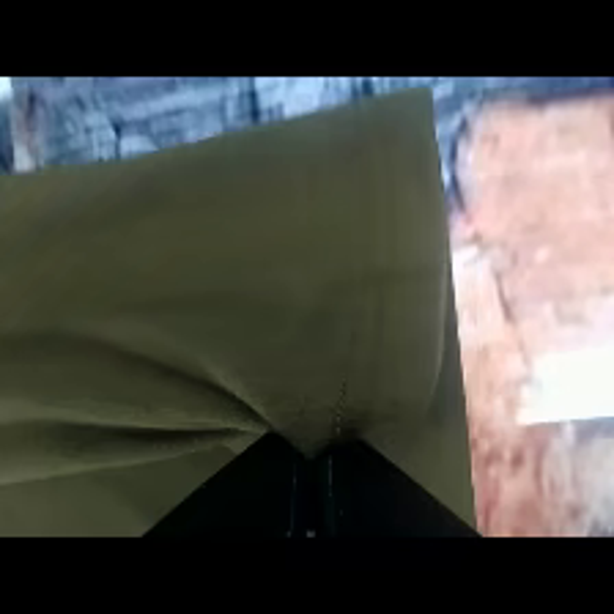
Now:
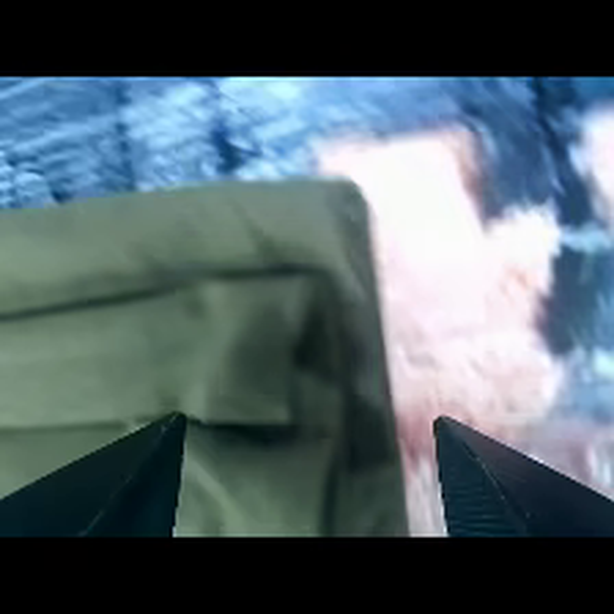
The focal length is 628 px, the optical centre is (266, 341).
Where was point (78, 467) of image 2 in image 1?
on the gripper
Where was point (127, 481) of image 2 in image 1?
on the gripper
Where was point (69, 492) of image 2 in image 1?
on the gripper
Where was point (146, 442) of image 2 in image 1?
on the gripper
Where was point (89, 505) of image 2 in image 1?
on the gripper
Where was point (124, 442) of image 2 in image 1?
on the gripper
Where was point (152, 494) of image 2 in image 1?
on the gripper
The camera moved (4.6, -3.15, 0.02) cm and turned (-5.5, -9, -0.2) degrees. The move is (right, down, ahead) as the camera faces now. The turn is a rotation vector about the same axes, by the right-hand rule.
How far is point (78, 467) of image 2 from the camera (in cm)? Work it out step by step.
Match in image 1: it moves with the camera, so can't triangulate
Depth ≈ 12.7 cm
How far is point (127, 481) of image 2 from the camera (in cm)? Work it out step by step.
Match in image 1: it moves with the camera, so can't triangulate
Depth ≈ 12.5 cm
